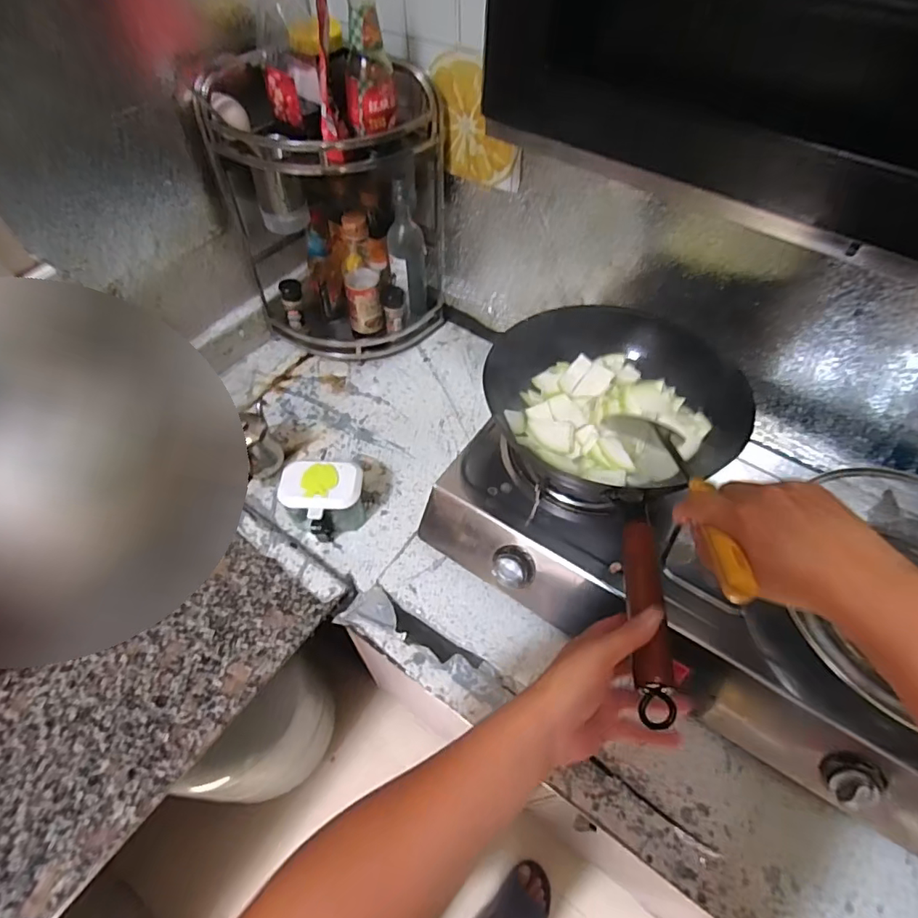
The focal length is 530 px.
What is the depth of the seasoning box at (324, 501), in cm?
77.3
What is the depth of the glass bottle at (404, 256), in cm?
92.0
